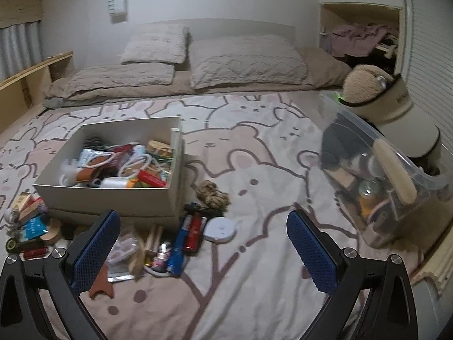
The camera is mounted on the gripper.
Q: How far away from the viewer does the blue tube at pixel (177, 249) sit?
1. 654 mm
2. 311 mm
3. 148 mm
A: 2
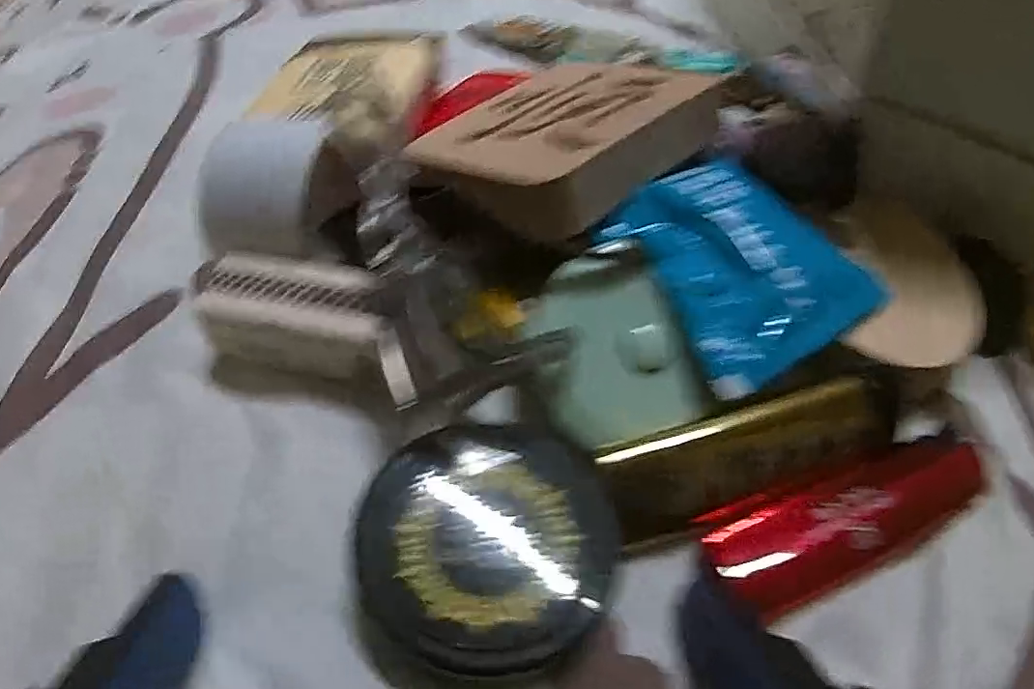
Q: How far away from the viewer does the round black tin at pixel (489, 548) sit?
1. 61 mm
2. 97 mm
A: 2
